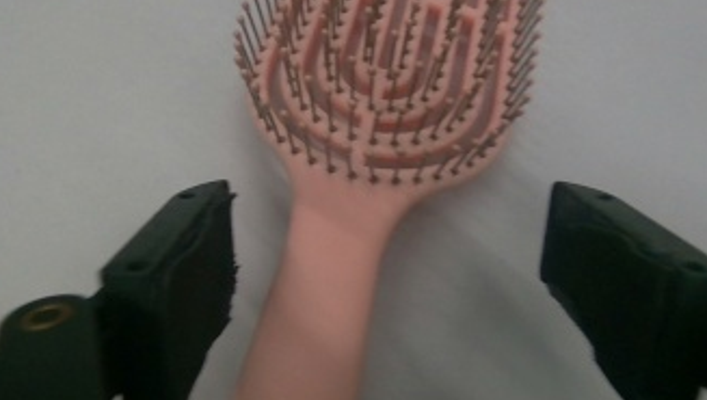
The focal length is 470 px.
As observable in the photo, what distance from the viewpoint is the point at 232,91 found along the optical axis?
0.433ft

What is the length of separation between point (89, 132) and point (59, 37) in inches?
1.36

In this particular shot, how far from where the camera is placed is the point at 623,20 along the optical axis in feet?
0.46

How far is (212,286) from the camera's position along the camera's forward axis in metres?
0.08

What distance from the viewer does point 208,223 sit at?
0.259 ft

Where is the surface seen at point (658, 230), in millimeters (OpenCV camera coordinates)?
(47, 5, 73)

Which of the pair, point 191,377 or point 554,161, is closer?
point 191,377

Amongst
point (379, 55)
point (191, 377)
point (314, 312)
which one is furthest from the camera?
point (379, 55)

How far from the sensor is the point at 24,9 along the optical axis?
14.0cm

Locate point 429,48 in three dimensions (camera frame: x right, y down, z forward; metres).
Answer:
(0.019, -0.038, 0.116)

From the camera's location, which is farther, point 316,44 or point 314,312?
point 316,44

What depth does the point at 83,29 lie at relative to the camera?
0.452 ft

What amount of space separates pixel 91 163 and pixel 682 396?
0.14 meters

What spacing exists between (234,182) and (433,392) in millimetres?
71

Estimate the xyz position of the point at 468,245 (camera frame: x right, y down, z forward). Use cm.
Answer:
(2.9, 1.1, 12.0)

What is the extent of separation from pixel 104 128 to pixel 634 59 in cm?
15.3

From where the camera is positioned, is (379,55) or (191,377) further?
(379,55)

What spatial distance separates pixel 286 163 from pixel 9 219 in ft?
0.25

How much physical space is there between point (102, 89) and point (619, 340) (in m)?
0.14

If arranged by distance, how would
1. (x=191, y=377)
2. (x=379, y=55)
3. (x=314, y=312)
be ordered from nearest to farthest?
(x=191, y=377) < (x=314, y=312) < (x=379, y=55)

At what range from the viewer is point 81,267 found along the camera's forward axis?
0.12 metres

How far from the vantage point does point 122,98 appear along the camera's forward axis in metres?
0.13

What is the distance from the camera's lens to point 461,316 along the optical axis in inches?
4.52
